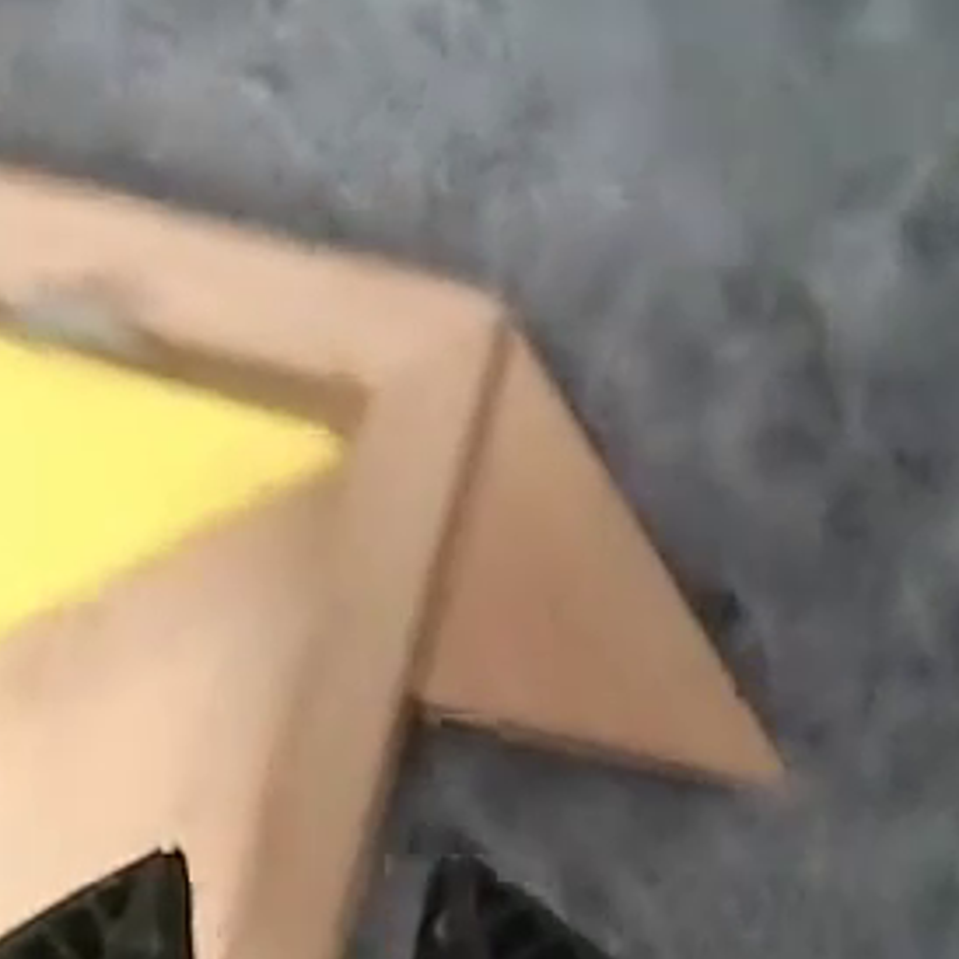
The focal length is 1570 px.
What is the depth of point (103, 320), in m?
0.145
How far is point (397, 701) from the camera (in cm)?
14.3
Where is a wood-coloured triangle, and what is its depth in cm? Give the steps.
Pixel: (572, 624)
Endpoints: (419, 691), (651, 547)
Apparent size = sqrt((651 - 419)**2 + (691 - 547)**2) = 273 px
Physical size ~ 2.5 cm
Depth = focal length * physical size / apparent size = 1570 * 2.5 / 273 = 14.4 cm
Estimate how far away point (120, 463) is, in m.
0.140
